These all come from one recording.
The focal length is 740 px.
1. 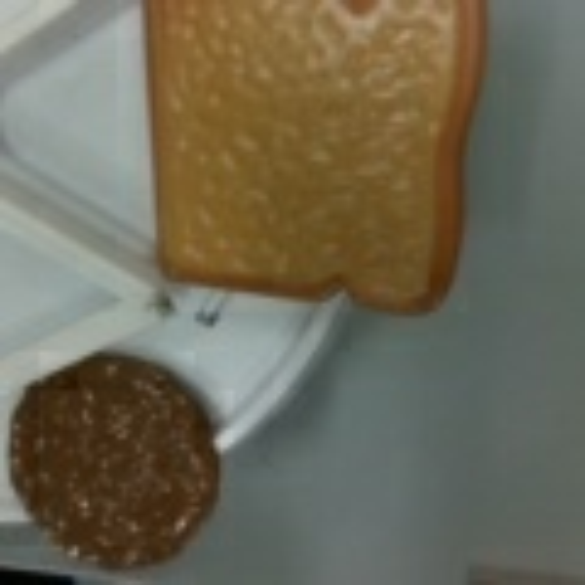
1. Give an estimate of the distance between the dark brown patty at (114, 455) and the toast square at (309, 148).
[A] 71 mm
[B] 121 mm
B
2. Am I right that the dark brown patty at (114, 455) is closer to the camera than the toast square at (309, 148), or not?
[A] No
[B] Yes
A
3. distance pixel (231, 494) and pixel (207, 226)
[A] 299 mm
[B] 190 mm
B
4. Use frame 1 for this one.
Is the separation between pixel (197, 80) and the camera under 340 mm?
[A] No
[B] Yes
B
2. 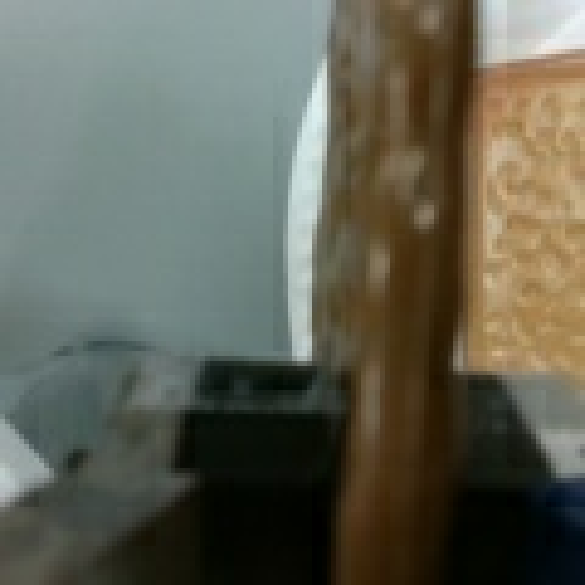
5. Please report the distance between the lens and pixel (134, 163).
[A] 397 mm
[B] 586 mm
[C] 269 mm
C
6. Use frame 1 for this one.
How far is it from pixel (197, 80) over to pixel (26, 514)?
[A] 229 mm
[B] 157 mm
B
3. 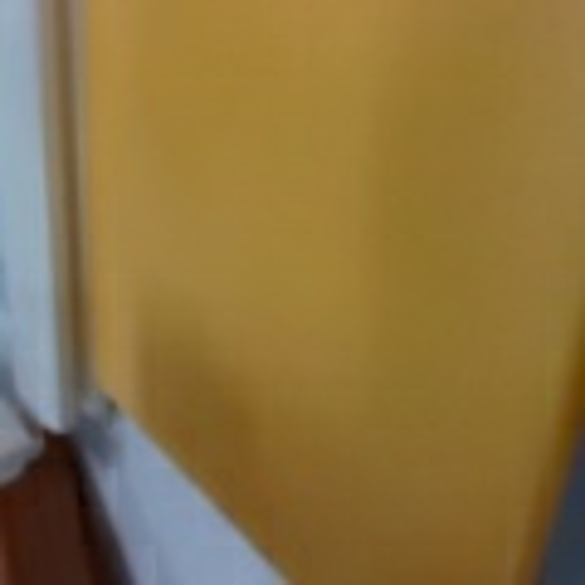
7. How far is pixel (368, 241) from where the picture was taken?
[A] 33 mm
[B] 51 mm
B
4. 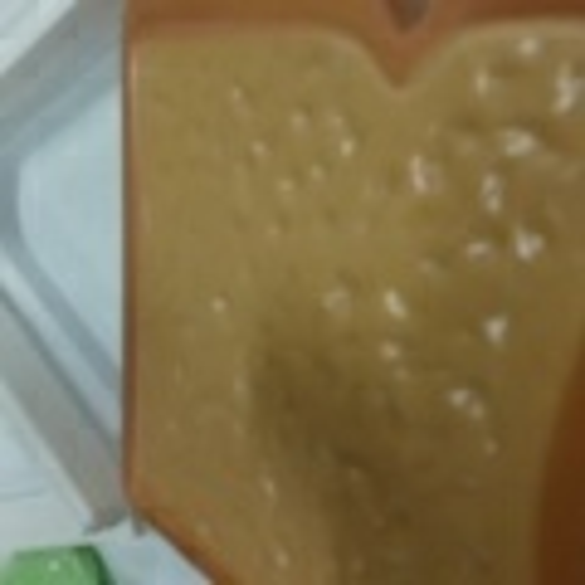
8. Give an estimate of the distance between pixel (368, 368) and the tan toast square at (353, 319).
5 mm
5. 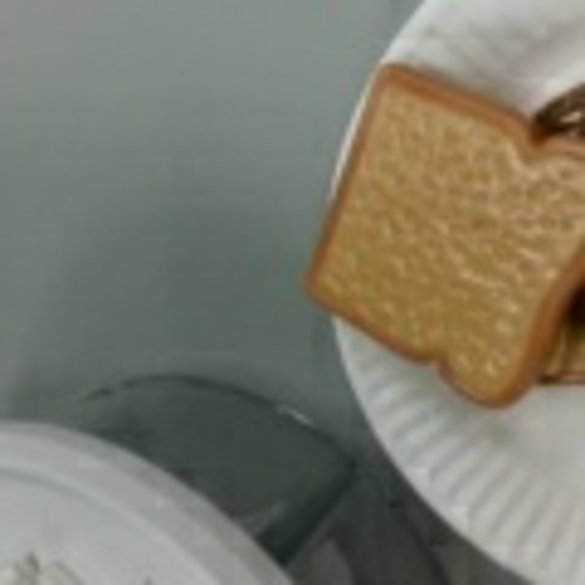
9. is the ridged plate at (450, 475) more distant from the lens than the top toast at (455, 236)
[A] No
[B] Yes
B
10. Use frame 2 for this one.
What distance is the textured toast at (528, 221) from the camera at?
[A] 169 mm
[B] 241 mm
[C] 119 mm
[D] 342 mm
A
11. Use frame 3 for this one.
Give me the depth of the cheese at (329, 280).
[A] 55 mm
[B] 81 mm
A
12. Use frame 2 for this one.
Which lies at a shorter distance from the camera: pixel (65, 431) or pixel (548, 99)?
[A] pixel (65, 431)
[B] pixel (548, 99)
B
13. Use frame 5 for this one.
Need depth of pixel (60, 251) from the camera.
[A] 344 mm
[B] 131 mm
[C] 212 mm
A
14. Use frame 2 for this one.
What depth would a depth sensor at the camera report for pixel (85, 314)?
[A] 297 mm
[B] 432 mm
A
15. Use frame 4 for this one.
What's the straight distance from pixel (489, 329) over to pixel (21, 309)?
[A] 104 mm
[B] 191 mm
A
